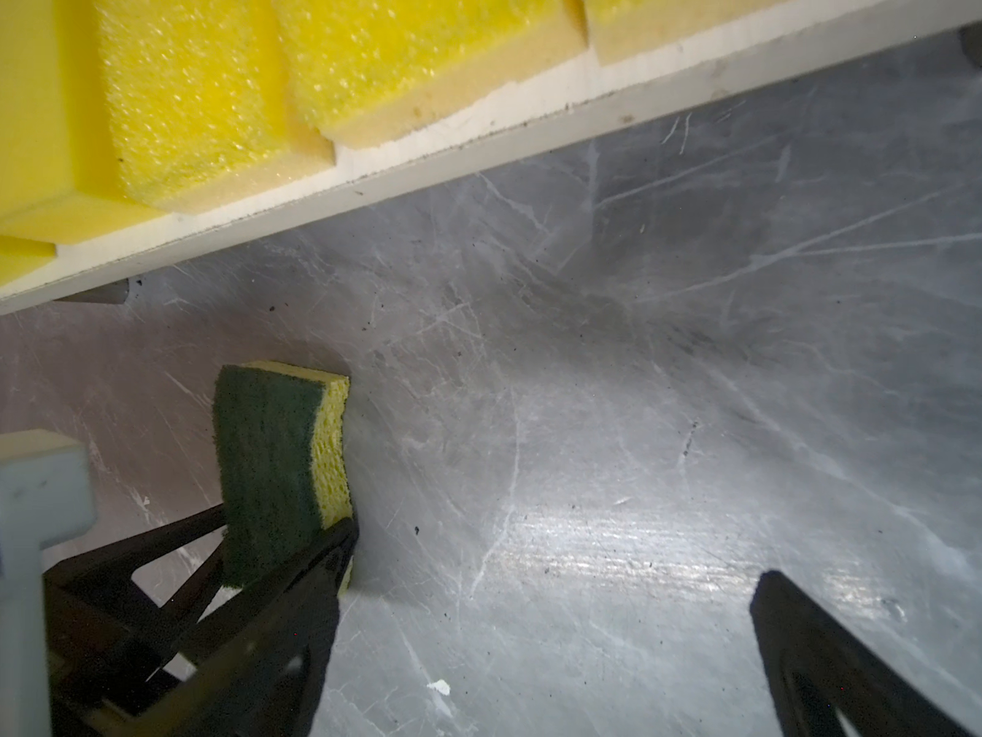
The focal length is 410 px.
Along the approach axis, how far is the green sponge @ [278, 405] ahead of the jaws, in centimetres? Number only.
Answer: 10.6
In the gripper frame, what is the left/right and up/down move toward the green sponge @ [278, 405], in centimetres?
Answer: 12.7 left, then 2.1 down
